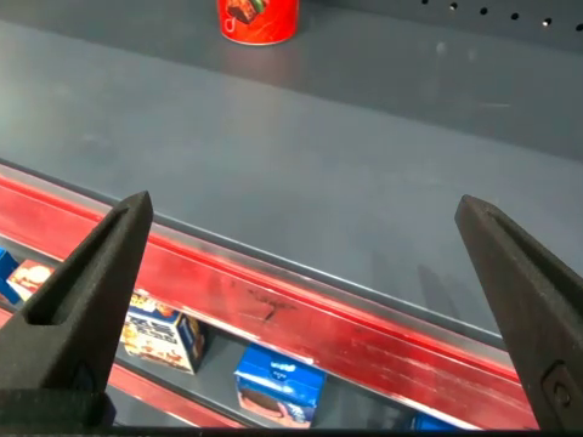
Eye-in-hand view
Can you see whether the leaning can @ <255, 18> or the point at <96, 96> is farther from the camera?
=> The leaning can @ <255, 18>.
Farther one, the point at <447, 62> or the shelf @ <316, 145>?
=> The point at <447, 62>.
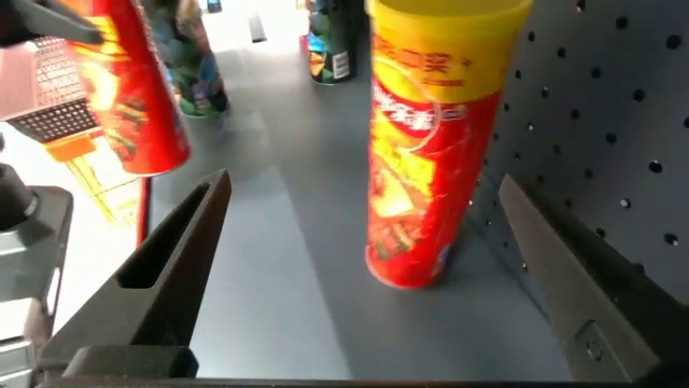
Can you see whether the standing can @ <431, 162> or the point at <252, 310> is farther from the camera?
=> The point at <252, 310>.
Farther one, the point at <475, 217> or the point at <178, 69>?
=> The point at <178, 69>.
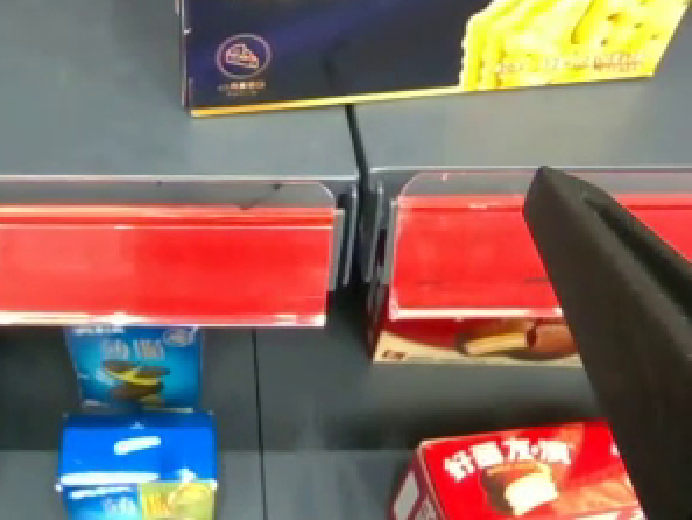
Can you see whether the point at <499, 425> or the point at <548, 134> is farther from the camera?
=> The point at <499, 425>.
